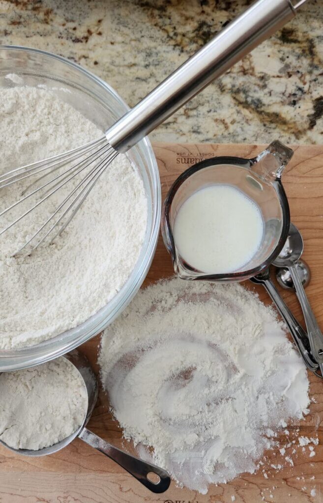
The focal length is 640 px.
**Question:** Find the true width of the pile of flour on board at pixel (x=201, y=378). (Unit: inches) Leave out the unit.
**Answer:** 6.2

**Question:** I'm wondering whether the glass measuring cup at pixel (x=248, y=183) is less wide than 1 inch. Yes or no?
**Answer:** No.

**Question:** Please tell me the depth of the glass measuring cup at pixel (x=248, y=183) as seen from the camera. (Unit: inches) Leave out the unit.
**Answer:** 19.1

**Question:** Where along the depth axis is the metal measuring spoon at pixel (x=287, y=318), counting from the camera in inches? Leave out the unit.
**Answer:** 19.6

